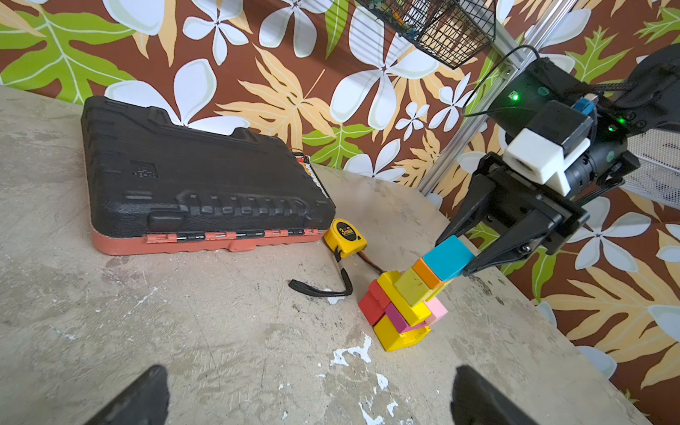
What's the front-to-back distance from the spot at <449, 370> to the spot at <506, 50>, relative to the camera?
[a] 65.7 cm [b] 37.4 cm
b
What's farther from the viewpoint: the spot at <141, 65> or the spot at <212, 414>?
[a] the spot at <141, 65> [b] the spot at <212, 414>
a
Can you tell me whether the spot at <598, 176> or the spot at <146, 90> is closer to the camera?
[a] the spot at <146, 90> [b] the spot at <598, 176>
b
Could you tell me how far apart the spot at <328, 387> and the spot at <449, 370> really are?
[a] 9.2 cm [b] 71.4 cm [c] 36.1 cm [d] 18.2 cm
d
